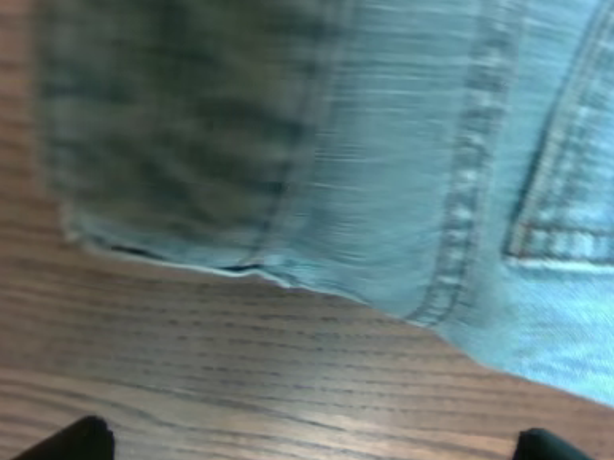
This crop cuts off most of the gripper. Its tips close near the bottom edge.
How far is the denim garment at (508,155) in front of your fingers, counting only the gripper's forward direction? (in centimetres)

8.5

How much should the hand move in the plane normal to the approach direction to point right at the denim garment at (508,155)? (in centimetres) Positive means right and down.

[5.9, -3.3]

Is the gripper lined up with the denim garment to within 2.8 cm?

Nope

